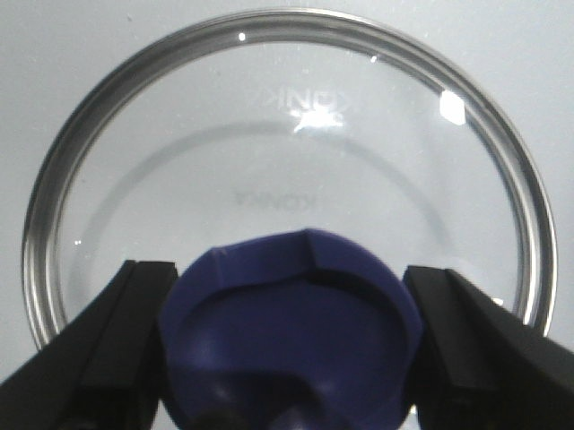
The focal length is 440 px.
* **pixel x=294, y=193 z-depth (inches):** 7.3
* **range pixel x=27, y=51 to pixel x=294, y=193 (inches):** 4.7
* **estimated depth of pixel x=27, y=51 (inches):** 6.9
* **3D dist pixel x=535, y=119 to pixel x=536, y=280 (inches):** 3.0
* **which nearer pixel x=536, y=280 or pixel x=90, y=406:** pixel x=90, y=406
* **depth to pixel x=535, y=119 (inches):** 7.2
